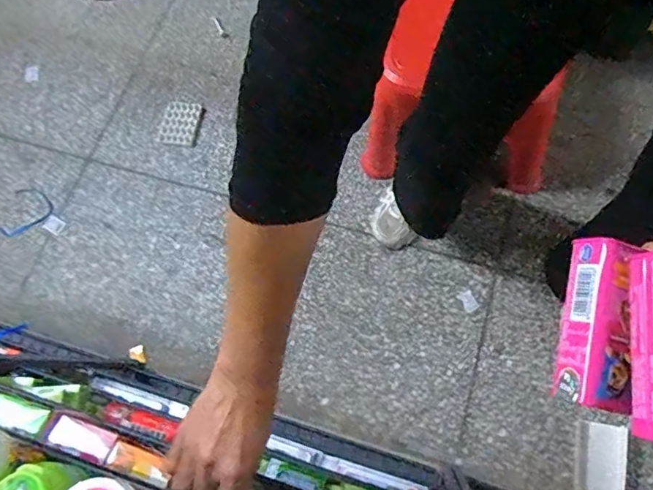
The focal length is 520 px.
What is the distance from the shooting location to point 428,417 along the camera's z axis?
102.0cm

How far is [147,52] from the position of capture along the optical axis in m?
1.40

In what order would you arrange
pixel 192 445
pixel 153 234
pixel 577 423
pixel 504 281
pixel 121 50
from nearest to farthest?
pixel 192 445, pixel 577 423, pixel 504 281, pixel 153 234, pixel 121 50

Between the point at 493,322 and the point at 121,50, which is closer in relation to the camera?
the point at 493,322

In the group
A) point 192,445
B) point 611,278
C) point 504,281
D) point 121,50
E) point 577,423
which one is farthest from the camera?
point 121,50

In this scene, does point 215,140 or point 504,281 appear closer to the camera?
point 504,281

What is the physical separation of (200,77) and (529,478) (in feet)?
3.77

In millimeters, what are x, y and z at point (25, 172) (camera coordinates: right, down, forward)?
(-736, -181, 1329)

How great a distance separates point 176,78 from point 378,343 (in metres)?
0.83

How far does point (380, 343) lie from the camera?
1.08 meters

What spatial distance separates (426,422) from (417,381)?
0.253 ft

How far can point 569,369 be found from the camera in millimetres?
309

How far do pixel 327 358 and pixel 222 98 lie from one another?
674 mm

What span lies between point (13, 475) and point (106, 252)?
0.93 metres

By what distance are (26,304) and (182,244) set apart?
0.37 meters

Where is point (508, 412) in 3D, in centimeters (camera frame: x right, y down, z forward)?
(35.2, 32.1, 100.4)

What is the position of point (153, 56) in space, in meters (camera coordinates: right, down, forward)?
(-0.449, -0.495, 1.381)

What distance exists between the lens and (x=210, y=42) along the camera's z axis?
53.32 inches

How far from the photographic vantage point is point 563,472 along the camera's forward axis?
95.1 centimetres

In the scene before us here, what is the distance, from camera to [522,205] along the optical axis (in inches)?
43.97

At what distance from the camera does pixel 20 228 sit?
1.30m

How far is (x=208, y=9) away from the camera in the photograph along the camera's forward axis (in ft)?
4.52

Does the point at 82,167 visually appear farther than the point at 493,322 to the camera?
Yes
